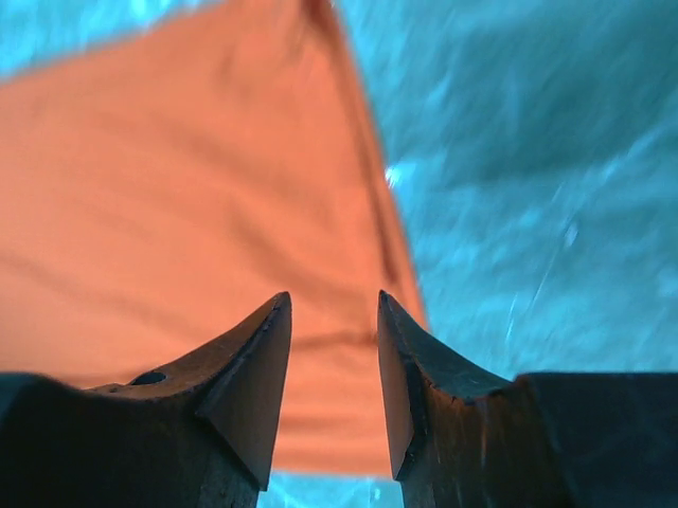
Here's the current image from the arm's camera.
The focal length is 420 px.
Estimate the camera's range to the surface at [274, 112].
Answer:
18 centimetres
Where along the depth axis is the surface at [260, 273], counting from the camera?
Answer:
23 centimetres
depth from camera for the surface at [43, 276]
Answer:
26 centimetres
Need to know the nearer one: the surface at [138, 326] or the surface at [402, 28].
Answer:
The surface at [402, 28]
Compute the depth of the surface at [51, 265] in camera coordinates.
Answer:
26 centimetres
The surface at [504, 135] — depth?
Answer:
16 centimetres
